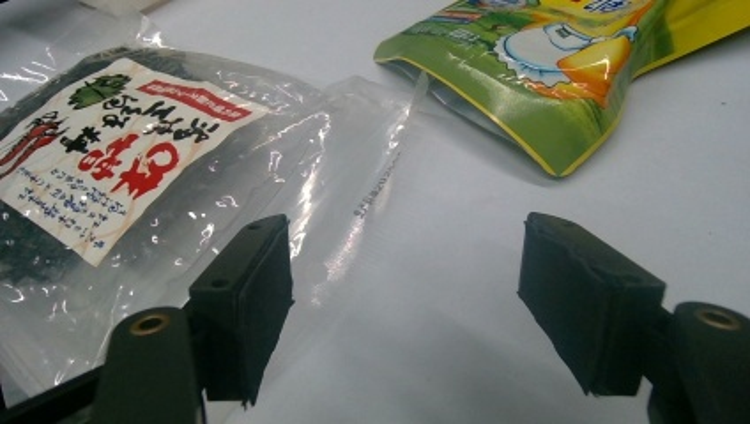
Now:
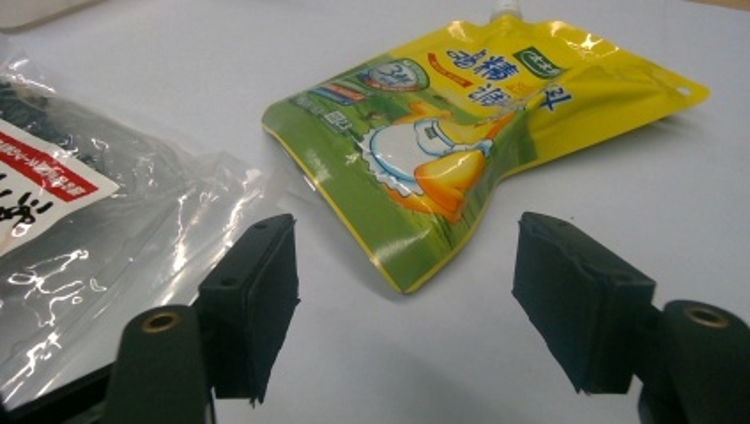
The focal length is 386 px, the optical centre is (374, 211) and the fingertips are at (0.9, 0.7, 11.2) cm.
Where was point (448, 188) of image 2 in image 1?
[595, 73]
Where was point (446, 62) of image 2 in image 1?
out of view
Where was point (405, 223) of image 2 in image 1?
[555, 110]
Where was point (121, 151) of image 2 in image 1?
[263, 83]
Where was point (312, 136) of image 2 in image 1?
[440, 52]
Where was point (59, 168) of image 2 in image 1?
[216, 99]
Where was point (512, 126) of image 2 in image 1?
[653, 11]
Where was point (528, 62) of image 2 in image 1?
out of view
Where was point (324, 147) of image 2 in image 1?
[456, 57]
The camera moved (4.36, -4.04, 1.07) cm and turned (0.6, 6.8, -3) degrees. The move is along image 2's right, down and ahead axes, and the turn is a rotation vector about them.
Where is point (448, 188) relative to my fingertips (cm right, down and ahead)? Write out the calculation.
In image 1: (595, 73)
Lens distortion: small
With the camera's turn undone = (595, 73) rotated by (-0.6, -6.8, 3) degrees = (543, 95)
Shift in x = 543 − 448 = 95 px
Pixels from centre = 543 − 374 = 169 px
Depth = (focal length × move right − pixels from centre × move ahead) ÷ shift = (386 × 4.36 − 169 × 1.07) ÷ 95 = (1682.96 − 180.83) ÷ 95 = 1502.13 ÷ 95 = 15.8 cm
Right of the camera = (x − centre x) × depth ÷ focal length = (448 − 374) × 15.8 ÷ 386 = 3.0 cm
Down from the camera = (y − centre y) × depth ÷ focal length = (188 − 211) × 15.8 ÷ 386 = -0.9 cm
Offset = (right, down, depth) − fingertips = (3.0, -0.9, 15.8) − (0.9, 0.7, 11.2) = (2.1, -1.6, 4.6) cm
Between the fingers? no
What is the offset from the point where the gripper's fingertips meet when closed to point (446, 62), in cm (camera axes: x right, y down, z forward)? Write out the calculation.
In image 1: out of view, so can't triangulate
Estimated depth ≈ 23.8 cm
Right of the camera = (x − centre x) × depth ÷ focal length = (446 − 374) × 23.8 ÷ 386 = 4.4 cm
Down from the camera = (y − centre y) × depth ÷ focal length = (62 − 211) × 23.8 ÷ 386 = -9.2 cm
Offset = (right, down, depth) − fingertips = (4.4, -9.2, 23.8) − (0.9, 0.7, 11.2) = (3.5, -9.9, 12.6) cm
Between the fingers? no
